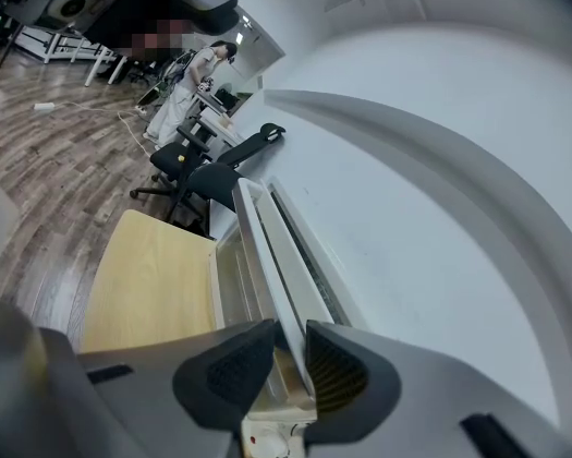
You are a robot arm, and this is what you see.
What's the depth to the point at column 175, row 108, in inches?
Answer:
57.8 in
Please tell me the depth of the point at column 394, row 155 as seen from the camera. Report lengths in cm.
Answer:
62.0 cm
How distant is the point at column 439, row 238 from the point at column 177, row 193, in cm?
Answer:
171.7 cm
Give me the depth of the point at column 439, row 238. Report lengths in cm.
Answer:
40.7 cm
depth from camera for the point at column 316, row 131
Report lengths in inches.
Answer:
41.3 in
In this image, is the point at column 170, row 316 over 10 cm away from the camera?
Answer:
yes
